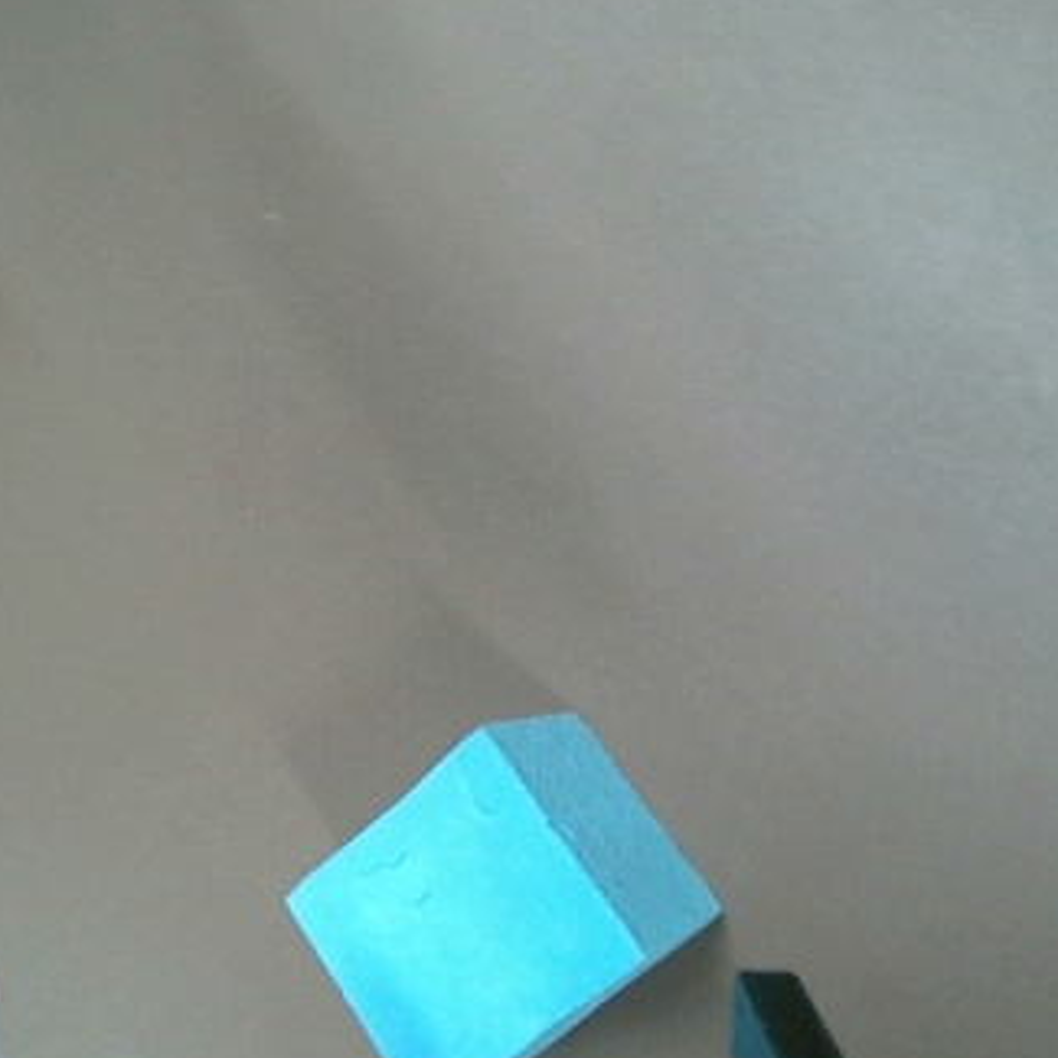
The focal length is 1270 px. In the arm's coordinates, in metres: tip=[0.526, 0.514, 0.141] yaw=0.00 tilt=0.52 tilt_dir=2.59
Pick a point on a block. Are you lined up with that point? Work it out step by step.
Block: pixel (517, 889)
Spot straight below the gripper: (608, 900)
Offset right in the image ≈ -0.018 m
Offset up in the image ≈ 0.001 m
Image right, in the arm's axes = (cos(yaw), sin(yaw)) = (cos(0.00), sin(0.00)) = (1.000, 0.000)
Image up, in the arm's axes = (-sin(yaw), cos(yaw)) = (0.000, 1.000)
Move = offset right * image right + offset up * image up = -0.018 * (1.000, 0.000) + 0.001 * (0.000, 1.000) = (-0.018, 0.001) m
Target = tip + move = (0.526, 0.514) + (-0.018, 0.001) = (0.508, 0.515) m
Length of the move = sqrt((-0.018)^2 + 0.001^2) = 0.018 m
Lined up (within 0.02 m)? 0.018 < 0.02, so yes
